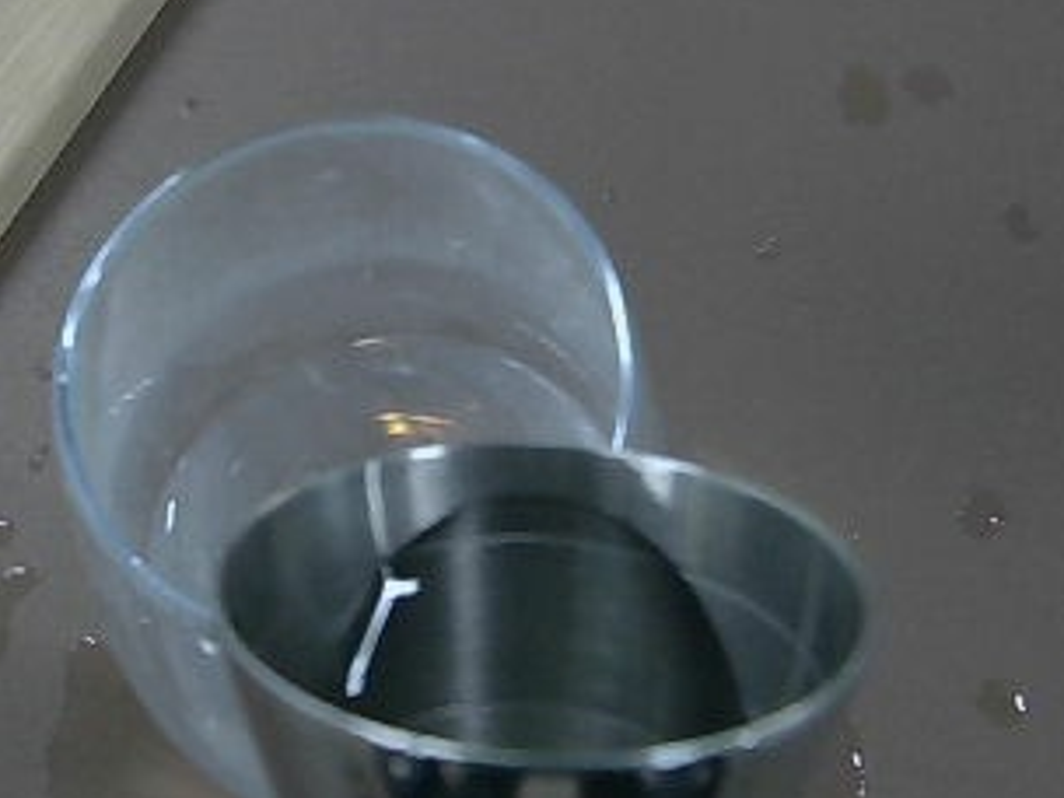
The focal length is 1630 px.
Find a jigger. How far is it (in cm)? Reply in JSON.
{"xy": [547, 677], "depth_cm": 16.8}
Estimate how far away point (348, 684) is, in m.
0.17
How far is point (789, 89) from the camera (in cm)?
41.0
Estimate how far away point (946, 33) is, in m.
0.41
